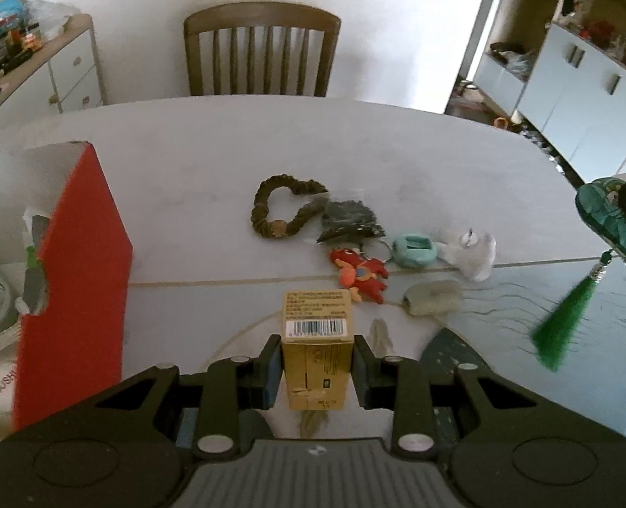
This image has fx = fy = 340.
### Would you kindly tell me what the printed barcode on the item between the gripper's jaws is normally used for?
It is normally scanned to identify a product.

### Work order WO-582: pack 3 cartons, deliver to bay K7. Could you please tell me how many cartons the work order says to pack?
The work order says to pack 3 cartons.

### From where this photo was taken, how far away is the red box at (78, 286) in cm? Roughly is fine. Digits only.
15

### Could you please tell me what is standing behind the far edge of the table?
A wooden chair

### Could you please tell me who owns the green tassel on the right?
Sorry, the photo can't tell.

